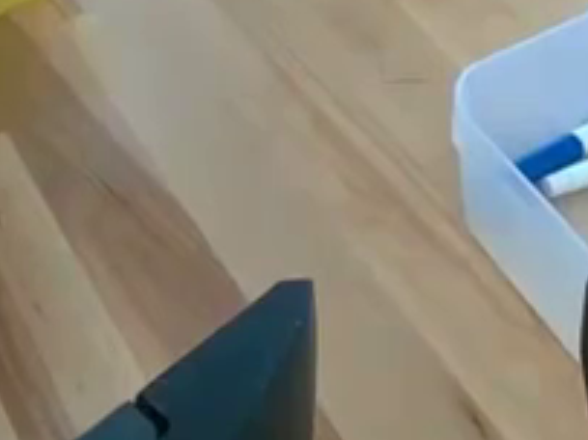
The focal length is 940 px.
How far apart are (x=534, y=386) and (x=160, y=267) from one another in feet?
0.461

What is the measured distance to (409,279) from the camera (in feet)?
1.127

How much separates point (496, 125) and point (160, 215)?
0.132m

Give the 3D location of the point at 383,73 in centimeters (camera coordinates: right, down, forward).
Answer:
(4.0, -6.4, 40.2)

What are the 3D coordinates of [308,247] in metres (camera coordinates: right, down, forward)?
(0.006, 0.010, 0.353)

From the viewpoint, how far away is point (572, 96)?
0.352m

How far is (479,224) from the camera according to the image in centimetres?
34.0

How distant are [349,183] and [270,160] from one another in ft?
0.110

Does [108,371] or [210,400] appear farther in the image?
[108,371]

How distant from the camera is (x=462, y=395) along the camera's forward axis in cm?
31.6

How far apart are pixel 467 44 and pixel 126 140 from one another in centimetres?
15.4

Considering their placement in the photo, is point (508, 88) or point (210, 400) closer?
point (210, 400)

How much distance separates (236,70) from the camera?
0.408 m

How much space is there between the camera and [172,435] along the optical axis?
0.229 feet

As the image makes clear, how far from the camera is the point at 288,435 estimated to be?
0.284ft

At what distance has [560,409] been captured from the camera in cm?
31.1

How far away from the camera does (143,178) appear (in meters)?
0.377

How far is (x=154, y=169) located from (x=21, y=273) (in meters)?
0.065

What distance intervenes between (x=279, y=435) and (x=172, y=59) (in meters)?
0.348

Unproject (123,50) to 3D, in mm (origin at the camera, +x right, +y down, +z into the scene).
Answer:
(-75, -76, 418)
